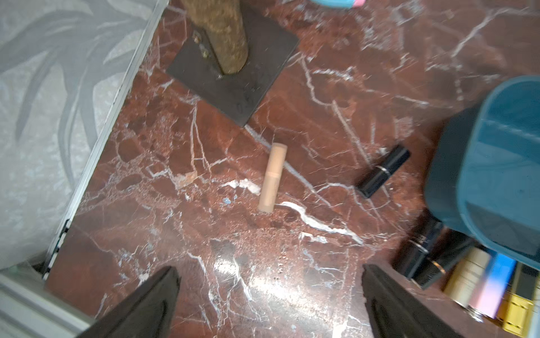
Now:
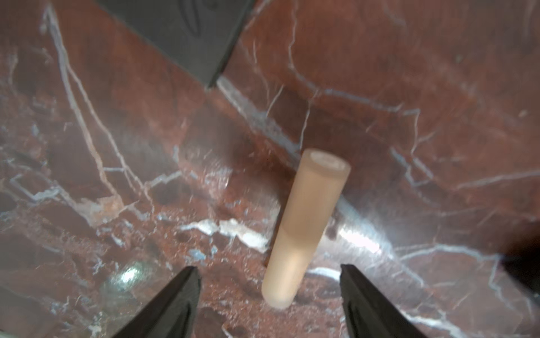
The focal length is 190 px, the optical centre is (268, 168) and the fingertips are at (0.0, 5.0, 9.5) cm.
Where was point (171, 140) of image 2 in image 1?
[225, 146]
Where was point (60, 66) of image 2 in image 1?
[191, 122]
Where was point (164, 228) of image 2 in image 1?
[213, 186]
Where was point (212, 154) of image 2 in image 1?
[240, 150]
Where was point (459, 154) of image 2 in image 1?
[323, 145]
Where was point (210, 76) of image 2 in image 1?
[243, 124]
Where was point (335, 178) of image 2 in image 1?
[282, 148]
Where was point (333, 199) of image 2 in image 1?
[283, 156]
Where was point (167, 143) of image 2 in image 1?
[223, 147]
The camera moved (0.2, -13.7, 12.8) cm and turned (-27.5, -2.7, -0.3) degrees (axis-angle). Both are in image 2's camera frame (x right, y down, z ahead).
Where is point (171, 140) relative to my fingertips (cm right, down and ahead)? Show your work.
Match in image 1: (225, 146)
Lens distortion: small
Corrected for the turn = (225, 146) rotated by (27.5, 2.7, 0.3) degrees = (227, 40)
Parallax in y = 40 − 140 = -100 px
Pixels from centre = 40 − 168 = -128 px
Depth = (focal length × move down − pixels from centre × move ahead) / parallax = (190 × (-13.7) − (-128) × 12.8) / (-100) = (-2603 − (-1638.4)) / (-100) = -964.6 / (-100) = 9.6 cm
Right of the camera = (x − centre x) × depth / focal length = (171 − 268) × 9.6 / 190 = -4.9 cm
Down from the camera = (y − centre y) × depth / focal length = (140 − 168) × 9.6 / 190 = -1.4 cm
Offset = (right, down, depth) − fingertips = (-4.9, -1.4, 9.6) − (0.0, 5.0, 9.5) = (-4.9, -6.4, 0.1) cm
Between the fingers? no
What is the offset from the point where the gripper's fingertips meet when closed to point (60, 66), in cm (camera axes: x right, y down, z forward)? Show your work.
Match in image 1: (191, 122)
Lens distortion: small
Corrected for the turn = (191, 122) rotated by (27.5, 2.7, 0.3) degrees = (182, 4)
Parallax in x = 182 − 60 = 122 px
Pixels from centre = 182 − 268 = -86 px
Depth = (focal length × move right − pixels from centre × move ahead) / parallax = (190 × 0.2 − (-86) × 12.8) / 122 = (38 − (-1100.8)) / 122 = 1138.8 / 122 = 9.3 cm
Right of the camera ≈ -10.3 cm
Down from the camera ≈ -4.7 cm
Offset = (right, down, depth) − fingertips = (-10.3, -4.7, 9.3) − (0.0, 5.0, 9.5) = (-10.3, -9.7, -0.2) cm
Between the fingers? no
